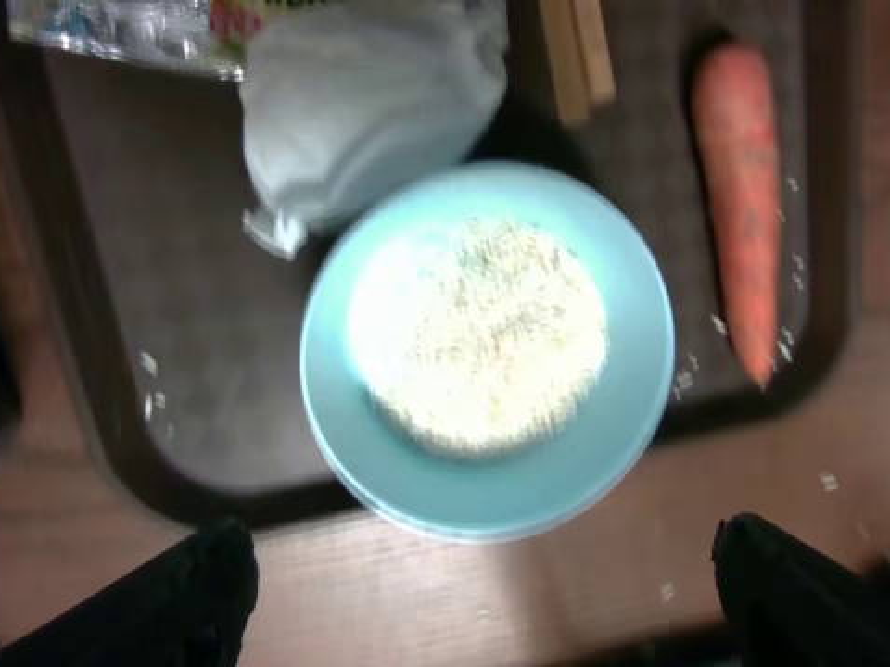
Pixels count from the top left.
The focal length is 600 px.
Would tapping the brown tray at pixel (x=177, y=299) from the left move it closer to the middle of the image?

yes

For someone standing across from the camera and looking straight back at it, is the rice at pixel (x=499, y=354) to the right or left of the carrot at pixel (x=733, y=113)?

right

Answer true or false: the rice at pixel (x=499, y=354) is to the left of the carrot at pixel (x=733, y=113).

true

Does the left half of the photo contain less or more of the brown tray at pixel (x=177, y=299) than the right half?

more

Scanning this photo from top to bottom, which of the carrot at pixel (x=733, y=113) or the rice at pixel (x=499, y=354) do you reach last?

the rice

